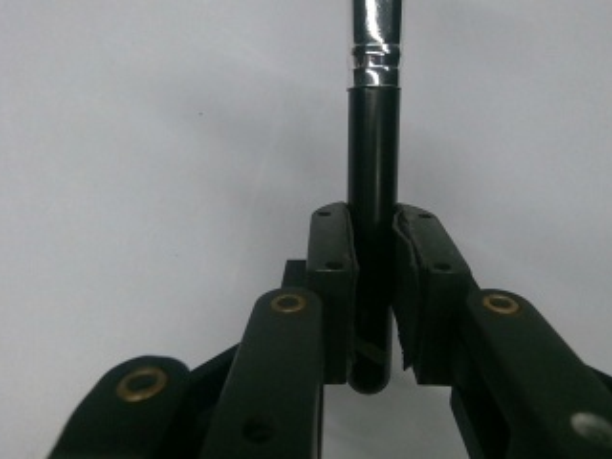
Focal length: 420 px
(1) How far are the handle located at (373, 163) and the surface at (408, 37) from each other? In centimetres, please.
Solution: 11.5
(2) Quick one: depth of the surface at (408, 37)? In centimetres, please.
Solution: 17.1
(3) For the surface at (155, 165) and the handle located at (373, 163), how much farther from the camera is the first? In centimetres, please.
Solution: 7.2
(4) Please estimate how far the surface at (121, 65) lies from the surface at (517, 220). In centimetres, please.
Solution: 16.3
(5) what is distance of the surface at (517, 220) to the camera
In centimetres, please.
Solution: 14.0
(6) I want to know how far the surface at (354, 366) is from the camera. In centimetres, please.
Solution: 9.0
(7) Depth to the surface at (67, 161), please. In centimetres, please.
Solution: 15.6
(8) What depth does the camera see the surface at (467, 152) at? In centimetres, please.
Solution: 15.0
